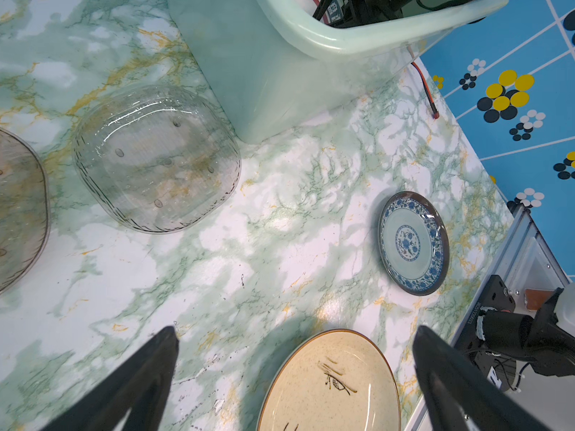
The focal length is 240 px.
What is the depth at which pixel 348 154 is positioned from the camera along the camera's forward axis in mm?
382

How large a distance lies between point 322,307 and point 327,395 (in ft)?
0.296

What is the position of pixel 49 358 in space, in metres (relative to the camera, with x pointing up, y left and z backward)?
(-0.111, 0.198, -0.210)

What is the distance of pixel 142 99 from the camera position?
0.267 meters

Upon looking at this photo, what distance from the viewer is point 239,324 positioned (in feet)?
0.898

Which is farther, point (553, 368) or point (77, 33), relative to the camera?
point (553, 368)

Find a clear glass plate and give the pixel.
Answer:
(157, 160)

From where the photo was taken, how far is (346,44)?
144 millimetres

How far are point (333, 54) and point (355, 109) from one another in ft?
0.941

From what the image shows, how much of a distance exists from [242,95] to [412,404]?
17.12 inches

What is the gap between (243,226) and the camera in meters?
0.295

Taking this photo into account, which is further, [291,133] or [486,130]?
[486,130]

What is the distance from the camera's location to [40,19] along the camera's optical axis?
24.5 cm

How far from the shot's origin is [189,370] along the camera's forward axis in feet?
0.812

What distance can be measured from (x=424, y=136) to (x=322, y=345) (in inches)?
16.23

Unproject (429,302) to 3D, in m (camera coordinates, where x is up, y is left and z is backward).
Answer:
(-0.131, -0.231, -0.395)

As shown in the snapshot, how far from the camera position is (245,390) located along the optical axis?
266mm

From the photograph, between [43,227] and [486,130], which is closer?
[43,227]
